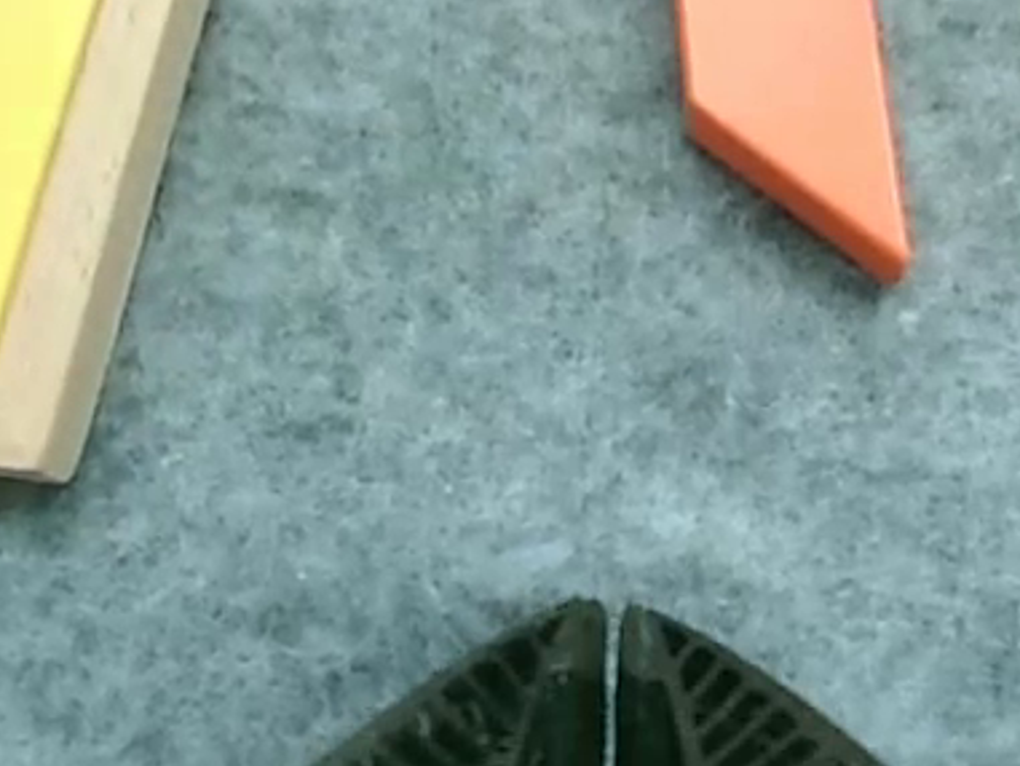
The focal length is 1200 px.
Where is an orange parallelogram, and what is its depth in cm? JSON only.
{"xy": [788, 100], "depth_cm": 15.2}
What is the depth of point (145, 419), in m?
0.153
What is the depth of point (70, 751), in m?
0.142
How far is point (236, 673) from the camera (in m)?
0.144
